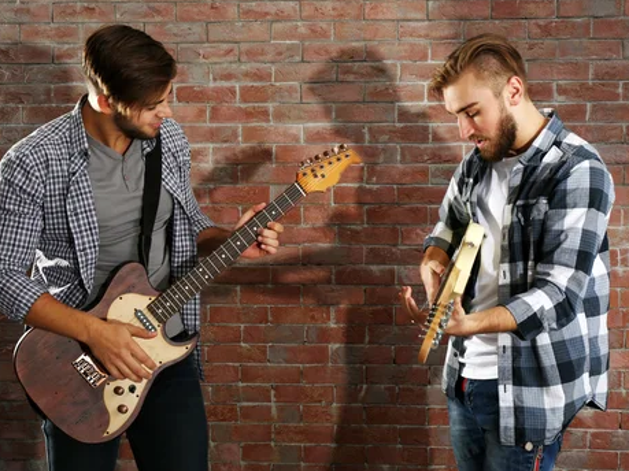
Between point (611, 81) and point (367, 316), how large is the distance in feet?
4.62

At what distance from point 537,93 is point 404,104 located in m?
0.55

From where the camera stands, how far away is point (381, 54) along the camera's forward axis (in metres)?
3.32

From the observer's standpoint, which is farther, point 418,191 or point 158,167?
point 418,191

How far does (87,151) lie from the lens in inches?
96.2

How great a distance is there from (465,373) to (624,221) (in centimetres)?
134

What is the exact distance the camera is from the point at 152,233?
8.43 ft

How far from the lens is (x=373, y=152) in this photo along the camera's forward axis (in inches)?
132

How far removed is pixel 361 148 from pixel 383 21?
0.54m

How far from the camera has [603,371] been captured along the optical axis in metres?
2.33

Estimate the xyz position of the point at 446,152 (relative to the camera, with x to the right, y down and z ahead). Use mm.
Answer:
(555, -350, 3342)

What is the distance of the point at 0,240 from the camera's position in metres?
2.35

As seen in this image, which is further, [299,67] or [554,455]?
[299,67]

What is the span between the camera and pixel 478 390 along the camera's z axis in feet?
7.68

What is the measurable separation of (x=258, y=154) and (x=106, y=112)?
104cm

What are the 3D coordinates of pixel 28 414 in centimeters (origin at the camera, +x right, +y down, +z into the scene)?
(-128, 80, 353)

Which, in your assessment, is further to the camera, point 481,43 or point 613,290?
point 613,290

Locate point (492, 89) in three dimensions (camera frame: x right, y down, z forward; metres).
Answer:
(0.51, -0.42, 2.27)

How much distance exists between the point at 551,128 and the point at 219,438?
206 centimetres

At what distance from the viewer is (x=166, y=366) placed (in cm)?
250

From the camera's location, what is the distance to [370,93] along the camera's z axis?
3334mm
